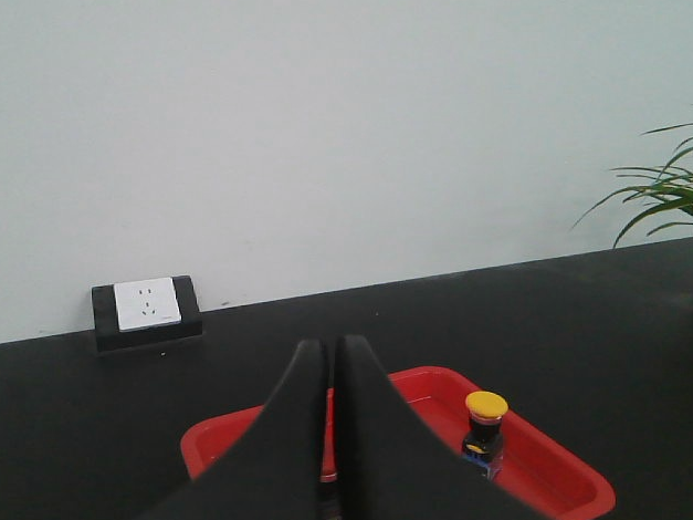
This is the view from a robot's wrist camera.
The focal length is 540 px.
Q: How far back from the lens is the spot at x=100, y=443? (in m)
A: 0.582
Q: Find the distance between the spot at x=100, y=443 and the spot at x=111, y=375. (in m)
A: 0.147
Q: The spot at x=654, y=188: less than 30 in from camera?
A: Nope.
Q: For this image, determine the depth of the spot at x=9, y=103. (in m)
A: 0.717
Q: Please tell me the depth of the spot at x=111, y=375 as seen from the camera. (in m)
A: 0.715
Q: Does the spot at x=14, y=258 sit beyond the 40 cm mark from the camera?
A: Yep.
